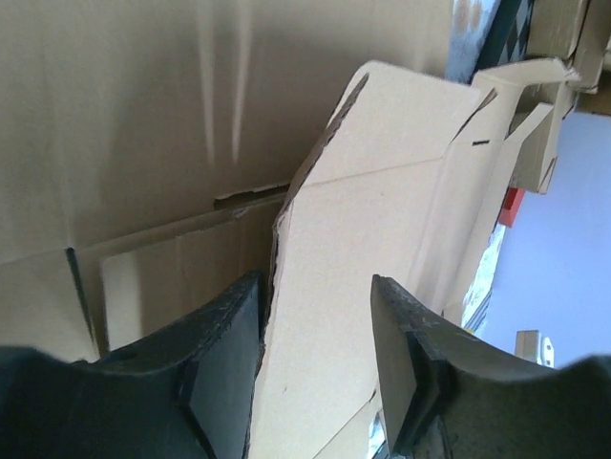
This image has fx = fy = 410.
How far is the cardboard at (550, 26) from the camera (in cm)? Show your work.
Real size ≈ 5.6 cm
Opposite edges: (530, 23), (580, 31)
Size in the image = sqrt((580 - 530)^2 + (31 - 23)^2) = 51 px
Distance from the camera = focal length * real size / size in the image = 410 * 5.6 / 51 = 45.0 cm
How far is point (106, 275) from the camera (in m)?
0.141
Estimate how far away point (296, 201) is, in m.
0.171
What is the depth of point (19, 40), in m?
0.106
